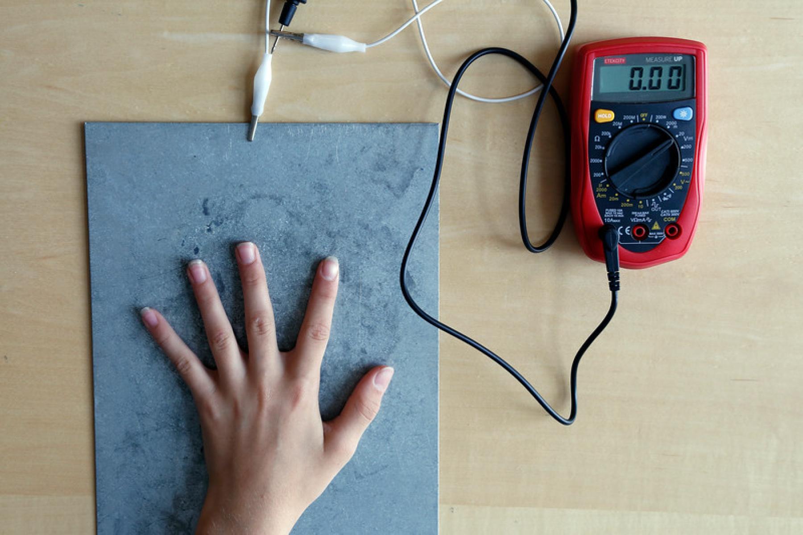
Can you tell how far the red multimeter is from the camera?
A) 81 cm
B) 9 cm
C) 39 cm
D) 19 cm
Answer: C
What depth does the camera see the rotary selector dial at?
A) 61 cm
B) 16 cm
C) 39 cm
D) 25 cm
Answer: C
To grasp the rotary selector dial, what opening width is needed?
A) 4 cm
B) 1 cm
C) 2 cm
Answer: A
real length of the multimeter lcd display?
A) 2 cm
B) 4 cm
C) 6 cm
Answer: C
